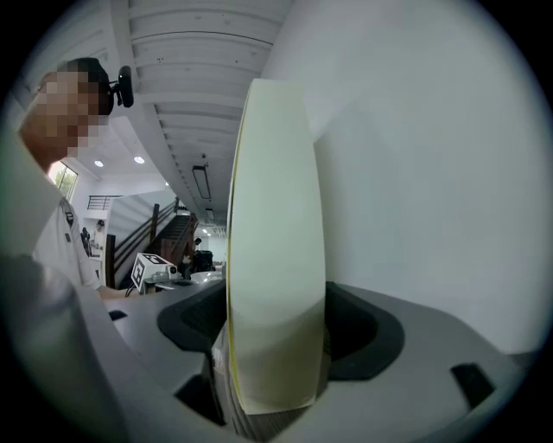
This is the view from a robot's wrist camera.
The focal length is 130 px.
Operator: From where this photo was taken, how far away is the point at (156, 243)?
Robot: ~3.36m
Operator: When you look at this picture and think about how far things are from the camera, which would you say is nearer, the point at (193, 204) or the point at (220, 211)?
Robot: the point at (193, 204)
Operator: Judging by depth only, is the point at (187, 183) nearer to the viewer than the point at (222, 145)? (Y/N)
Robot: N
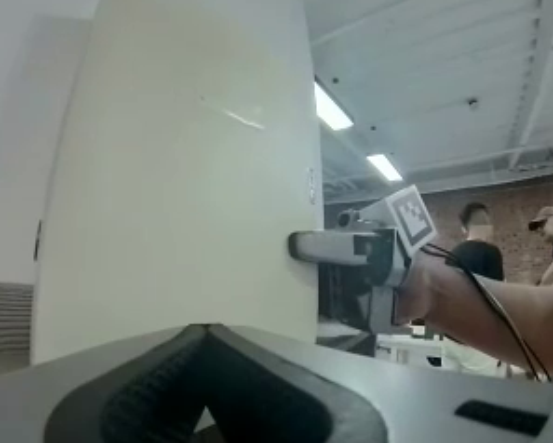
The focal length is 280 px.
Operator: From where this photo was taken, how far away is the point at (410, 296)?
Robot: ~0.33m
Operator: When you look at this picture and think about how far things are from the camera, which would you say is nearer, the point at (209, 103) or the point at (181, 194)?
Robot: the point at (181, 194)
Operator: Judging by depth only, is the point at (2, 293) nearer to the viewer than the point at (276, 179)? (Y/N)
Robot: Y
